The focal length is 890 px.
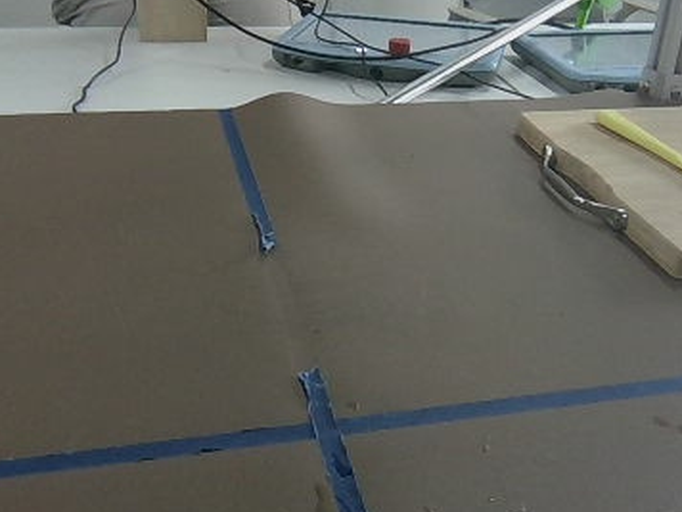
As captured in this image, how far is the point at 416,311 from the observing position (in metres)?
0.443

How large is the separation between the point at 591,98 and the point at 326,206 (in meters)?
0.321

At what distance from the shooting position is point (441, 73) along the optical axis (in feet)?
3.434

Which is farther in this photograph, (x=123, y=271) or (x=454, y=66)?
(x=454, y=66)

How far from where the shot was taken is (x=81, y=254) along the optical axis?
484mm

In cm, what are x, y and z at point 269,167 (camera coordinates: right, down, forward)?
(-4.8, -5.9, 59.9)

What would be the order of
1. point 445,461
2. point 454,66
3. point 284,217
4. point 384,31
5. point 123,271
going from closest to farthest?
1. point 445,461
2. point 123,271
3. point 284,217
4. point 454,66
5. point 384,31

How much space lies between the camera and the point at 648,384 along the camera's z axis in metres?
0.394

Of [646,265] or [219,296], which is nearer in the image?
[219,296]

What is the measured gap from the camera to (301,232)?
514mm

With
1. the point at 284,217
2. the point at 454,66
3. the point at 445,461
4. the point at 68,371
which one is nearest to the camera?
the point at 445,461

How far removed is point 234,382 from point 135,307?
80mm

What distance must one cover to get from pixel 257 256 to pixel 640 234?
8.68 inches

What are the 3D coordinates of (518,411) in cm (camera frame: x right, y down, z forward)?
(7.5, 6.5, 37.3)

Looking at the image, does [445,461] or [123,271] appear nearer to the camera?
[445,461]

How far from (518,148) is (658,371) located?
280 mm

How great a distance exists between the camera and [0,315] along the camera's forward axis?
0.428 m

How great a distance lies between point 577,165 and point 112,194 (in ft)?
0.987

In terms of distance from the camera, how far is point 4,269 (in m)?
0.467

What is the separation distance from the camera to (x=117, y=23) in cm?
148.1

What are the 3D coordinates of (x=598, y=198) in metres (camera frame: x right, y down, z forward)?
(0.164, -0.037, 0.559)

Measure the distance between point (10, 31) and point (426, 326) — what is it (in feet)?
3.457

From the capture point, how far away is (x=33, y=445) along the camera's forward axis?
34.7cm
